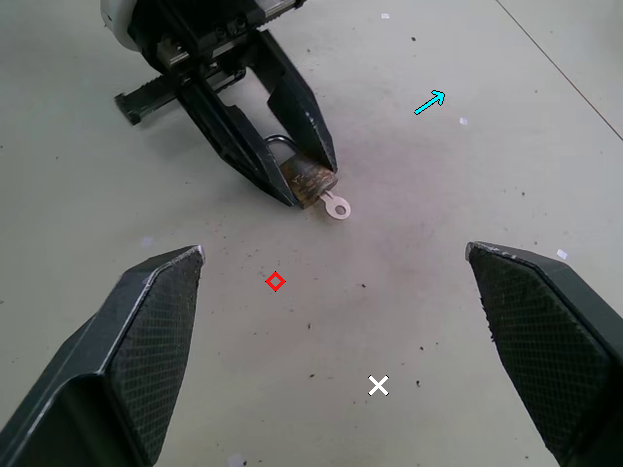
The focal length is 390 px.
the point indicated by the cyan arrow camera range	24.2 cm.
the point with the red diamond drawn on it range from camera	17.5 cm.
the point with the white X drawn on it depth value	15.8 cm.
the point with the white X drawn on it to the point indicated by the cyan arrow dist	18.2 cm.
